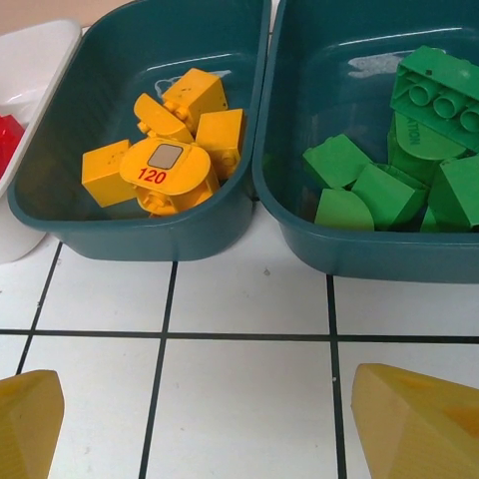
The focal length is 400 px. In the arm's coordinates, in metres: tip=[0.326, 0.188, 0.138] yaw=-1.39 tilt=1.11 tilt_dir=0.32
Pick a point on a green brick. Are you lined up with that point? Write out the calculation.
Green brick: pixel (341, 210)
Spot straight below the gripper: (277, 459)
Error right in the image ≈ 0.054 m
Error up in the image ≈ 0.113 m
Image right, in the arm's axes = (cos(yaw), sin(yaw)) = (cos(-1.39), sin(-1.39)) = (0.180, -0.984)
Image up, in the arm's axes = (-sin(yaw), cos(yaw)) = (0.984, 0.180)
Move = error right × image right + error up × image up = 0.054 × (0.180, -0.984) + 0.113 × (0.984, 0.180) = (0.121, -0.033) m
Goal = tip + move = (0.326, 0.188) + (0.121, -0.033) = (0.447, 0.155) m
Length of the move = √(0.121² + (-0.033)²) = 0.125 m
Lined up (within 0.02 m)? 0.125 ≥ 0.02, so no
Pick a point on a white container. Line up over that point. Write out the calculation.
White container: pixel (15, 69)
Spot straight below the gripper: (277, 459)
Error right in the image ≈ -0.221 m
Error up in the image ≈ 0.366 m
Image right, in the arm's axes = (cos(yaw), sin(yaw)) = (cos(-1.39), sin(-1.39)) = (0.180, -0.984)
Image up, in the arm's axes = (-sin(yaw), cos(yaw)) = (0.984, 0.180)
Move = error right × image right + error up × image up = -0.221 × (0.180, -0.984) + 0.366 × (0.984, 0.180) = (0.320, 0.283) m
Goal = tip + move = (0.326, 0.188) + (0.320, 0.283) = (0.646, 0.471) m
Length of the move = √(0.320² + 0.283²) = 0.427 m
Lined up before the move (within 0.02 m)? 0.427 ≥ 0.02, so no
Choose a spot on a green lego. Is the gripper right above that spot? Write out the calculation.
Green lego: pixel (461, 100)
Spot straight below the gripper: (277, 459)
Error right in the image ≈ 0.121 m
Error up in the image ≈ 0.149 m
Image right, in the arm's axes = (cos(yaw), sin(yaw)) = (cos(-1.39), sin(-1.39)) = (0.180, -0.984)
Image up, in the arm's axes = (-sin(yaw), cos(yaw)) = (0.984, 0.180)
Move = error right × image right + error up × image up = 0.121 × (0.180, -0.984) + 0.149 × (0.984, 0.180) = (0.168, -0.092) m
Goal = tip + move = (0.326, 0.188) + (0.168, -0.092) = (0.494, 0.096) m
Length of the move = √(0.168² + (-0.092)²) = 0.192 m
Lined up (within 0.02 m)? 0.192 ≥ 0.02, so no
